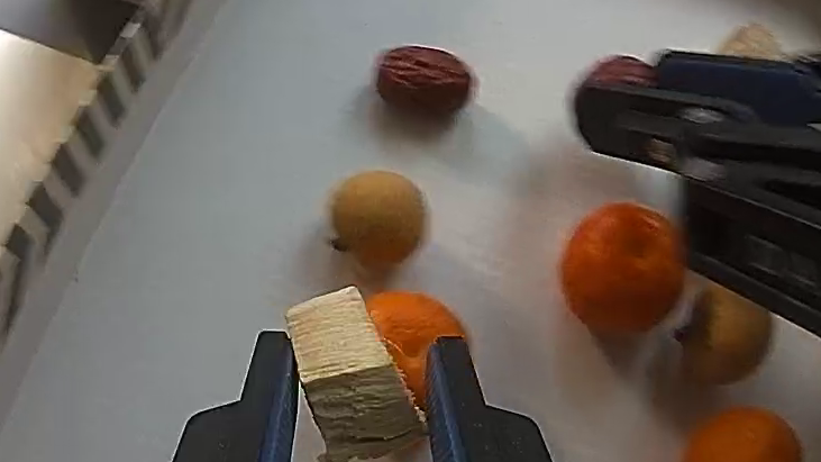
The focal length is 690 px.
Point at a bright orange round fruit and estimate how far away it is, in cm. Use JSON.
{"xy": [625, 254], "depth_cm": 15.8}
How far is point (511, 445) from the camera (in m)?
0.090
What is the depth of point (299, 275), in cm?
17.8
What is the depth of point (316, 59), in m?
0.209
